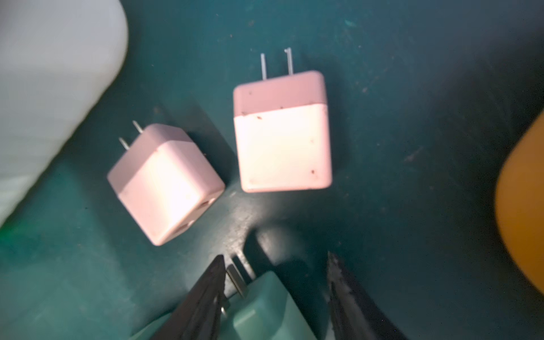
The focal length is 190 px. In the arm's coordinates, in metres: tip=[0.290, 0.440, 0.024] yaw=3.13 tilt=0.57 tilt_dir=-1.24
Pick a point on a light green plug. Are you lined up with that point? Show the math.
Light green plug: at (265, 312)
Where the gripper would land: (284, 263)
Offset right in the image ≈ -0.005 m
Offset up in the image ≈ -0.009 m
Image right, in the arm's axes = (cos(yaw), sin(yaw)) = (cos(3.13), sin(3.13)) = (-1.000, 0.012)
Image up, in the arm's axes = (-sin(yaw), cos(yaw)) = (-0.012, -1.000)
Move = offset right × image right + offset up × image up = -0.005 × (-1.000, 0.012) + (-0.009) × (-0.012, -1.000) = (0.005, 0.009) m
Target = tip + move = (0.290, 0.440) + (0.005, 0.009) = (0.295, 0.449) m
Length of the move = √(0.005² + 0.009²) = 0.010 m
Lined up (within 0.02 m)? 0.010 < 0.02, so yes
